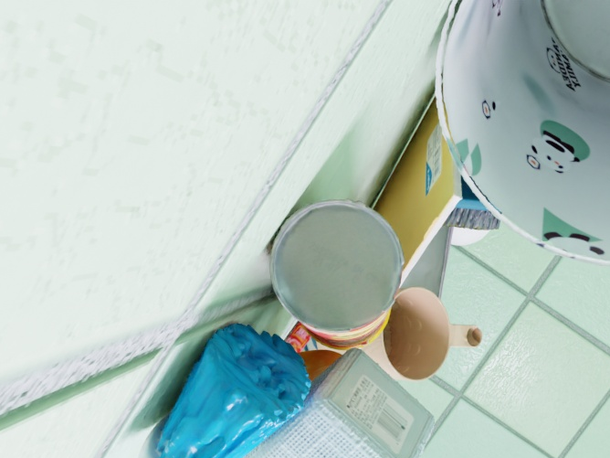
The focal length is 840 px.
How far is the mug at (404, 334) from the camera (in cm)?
79.0
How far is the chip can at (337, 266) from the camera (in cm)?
52.9
